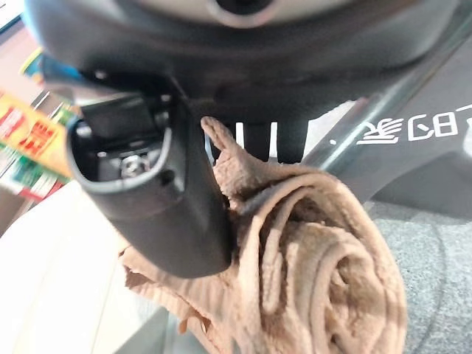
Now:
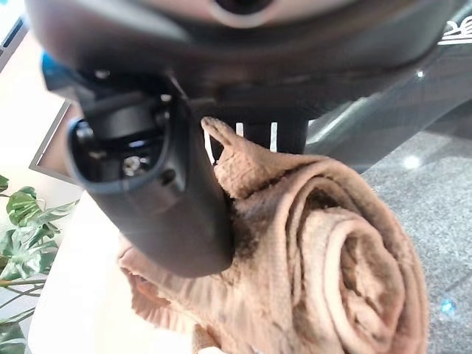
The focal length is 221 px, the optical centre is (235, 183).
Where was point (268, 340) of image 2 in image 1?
moved
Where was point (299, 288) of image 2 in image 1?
moved
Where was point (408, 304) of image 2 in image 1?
moved
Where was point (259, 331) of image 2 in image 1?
moved
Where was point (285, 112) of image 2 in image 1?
on the gripper
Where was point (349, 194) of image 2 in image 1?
moved
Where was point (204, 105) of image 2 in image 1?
on the gripper
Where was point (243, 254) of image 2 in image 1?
moved
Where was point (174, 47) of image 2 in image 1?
on the gripper
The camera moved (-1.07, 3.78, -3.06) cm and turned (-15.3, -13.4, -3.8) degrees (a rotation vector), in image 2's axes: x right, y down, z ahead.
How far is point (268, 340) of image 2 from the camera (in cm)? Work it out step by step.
Same point in image 1: it moved, so can't triangulate
Depth ~ 7.1 cm
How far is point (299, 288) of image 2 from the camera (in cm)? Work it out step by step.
Same point in image 1: it moved, so can't triangulate
Depth ~ 6.8 cm
